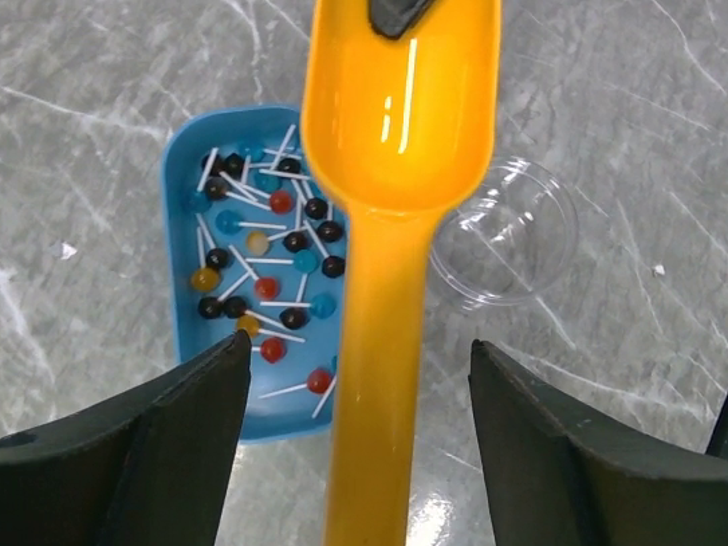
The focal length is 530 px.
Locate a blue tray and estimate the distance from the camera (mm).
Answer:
(184,164), 320 mm

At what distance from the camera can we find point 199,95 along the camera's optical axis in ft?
1.170

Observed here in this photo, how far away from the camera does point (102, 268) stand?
329 mm

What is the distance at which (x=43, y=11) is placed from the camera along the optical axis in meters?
0.364

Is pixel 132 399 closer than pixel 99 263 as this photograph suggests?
Yes

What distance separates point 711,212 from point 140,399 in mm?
390

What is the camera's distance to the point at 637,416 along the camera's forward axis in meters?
0.324

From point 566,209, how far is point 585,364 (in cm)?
10.4

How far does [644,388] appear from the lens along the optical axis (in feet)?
1.078

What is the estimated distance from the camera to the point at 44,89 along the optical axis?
13.87 inches

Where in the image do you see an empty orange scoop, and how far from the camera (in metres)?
(402, 112), 0.179 metres

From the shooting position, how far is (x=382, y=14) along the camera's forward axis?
178 millimetres

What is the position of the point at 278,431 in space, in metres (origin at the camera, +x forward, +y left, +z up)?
(0.281, 0.046, -0.085)

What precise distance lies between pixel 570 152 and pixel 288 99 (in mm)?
197

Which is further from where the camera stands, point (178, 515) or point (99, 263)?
point (99, 263)

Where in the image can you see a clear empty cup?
(506, 235)

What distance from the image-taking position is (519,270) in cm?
34.1

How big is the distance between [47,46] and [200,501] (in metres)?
0.366

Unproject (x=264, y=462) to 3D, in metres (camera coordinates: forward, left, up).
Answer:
(0.308, 0.058, -0.112)

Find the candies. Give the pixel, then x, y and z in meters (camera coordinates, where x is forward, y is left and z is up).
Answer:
(256, 240), at (0.322, 0.065, 0.019)

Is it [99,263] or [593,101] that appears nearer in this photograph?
[99,263]
